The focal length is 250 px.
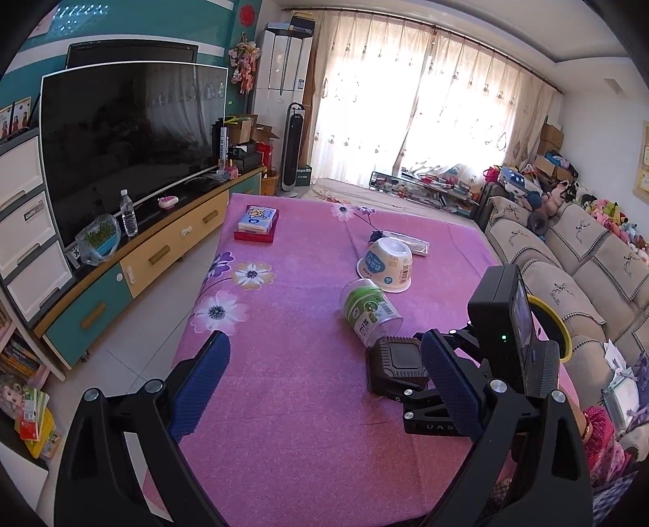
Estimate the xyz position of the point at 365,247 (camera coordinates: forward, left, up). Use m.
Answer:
(0.459, -0.081, 0.038)

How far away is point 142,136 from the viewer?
3.327ft

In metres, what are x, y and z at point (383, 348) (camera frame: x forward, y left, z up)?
(0.247, -0.065, -0.085)

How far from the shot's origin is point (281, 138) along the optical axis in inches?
86.63

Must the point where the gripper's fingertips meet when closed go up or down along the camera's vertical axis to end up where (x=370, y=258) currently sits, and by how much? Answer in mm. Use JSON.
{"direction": "up", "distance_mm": 48}

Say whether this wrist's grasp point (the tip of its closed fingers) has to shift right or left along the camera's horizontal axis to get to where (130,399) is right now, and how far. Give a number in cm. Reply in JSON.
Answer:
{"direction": "left", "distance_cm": 6.2}

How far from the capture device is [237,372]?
227 mm

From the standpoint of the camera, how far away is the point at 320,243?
0.445 m

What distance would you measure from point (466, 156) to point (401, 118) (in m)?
0.877

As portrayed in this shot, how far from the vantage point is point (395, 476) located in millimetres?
158

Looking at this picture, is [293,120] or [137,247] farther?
[293,120]

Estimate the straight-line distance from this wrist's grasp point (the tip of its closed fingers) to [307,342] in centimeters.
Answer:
15.3

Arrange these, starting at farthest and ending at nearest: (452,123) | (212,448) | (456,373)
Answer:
(452,123) > (212,448) > (456,373)

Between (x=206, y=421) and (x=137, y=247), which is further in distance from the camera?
(x=137, y=247)

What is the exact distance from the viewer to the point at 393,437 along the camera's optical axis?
19.2 centimetres

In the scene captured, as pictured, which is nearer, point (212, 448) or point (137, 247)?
point (212, 448)

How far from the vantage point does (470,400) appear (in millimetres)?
62

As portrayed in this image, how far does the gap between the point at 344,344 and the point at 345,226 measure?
11.11 inches

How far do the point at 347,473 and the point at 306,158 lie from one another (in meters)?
2.851

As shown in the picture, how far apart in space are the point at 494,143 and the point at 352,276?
9.927 ft

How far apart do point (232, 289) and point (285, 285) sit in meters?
0.073

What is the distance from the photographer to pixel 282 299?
32.2 centimetres

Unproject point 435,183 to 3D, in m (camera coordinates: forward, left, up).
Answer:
(2.452, -1.249, 0.925)

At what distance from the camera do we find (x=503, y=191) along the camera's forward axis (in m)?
1.950

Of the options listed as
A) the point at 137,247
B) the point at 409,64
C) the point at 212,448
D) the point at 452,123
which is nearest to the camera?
the point at 212,448

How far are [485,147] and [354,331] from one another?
3059 mm

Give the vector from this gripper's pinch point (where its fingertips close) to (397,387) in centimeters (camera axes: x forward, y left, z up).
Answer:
(7.6, -7.1, -7.8)
